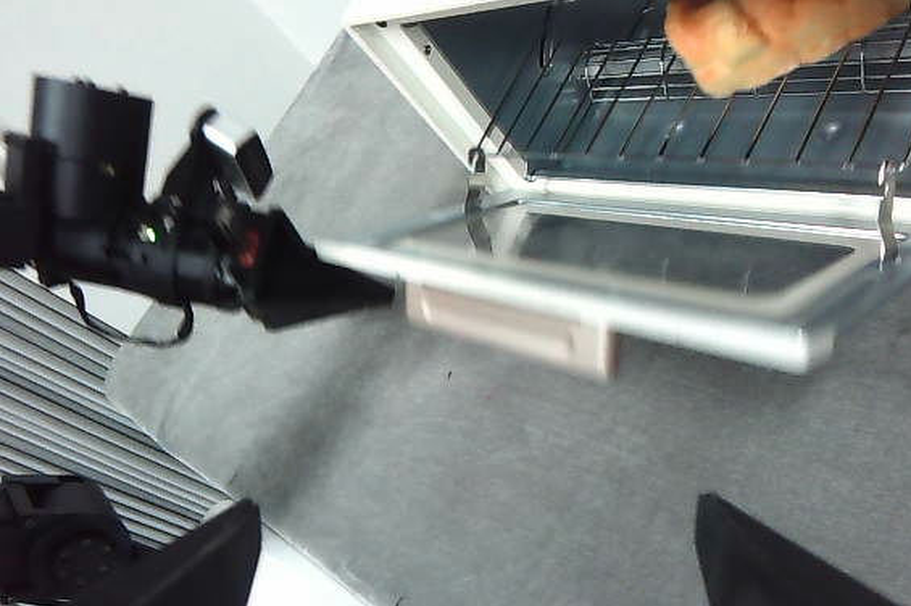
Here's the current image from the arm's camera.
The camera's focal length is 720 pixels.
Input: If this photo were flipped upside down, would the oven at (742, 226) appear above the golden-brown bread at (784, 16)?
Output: yes
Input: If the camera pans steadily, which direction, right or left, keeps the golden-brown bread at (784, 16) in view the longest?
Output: right
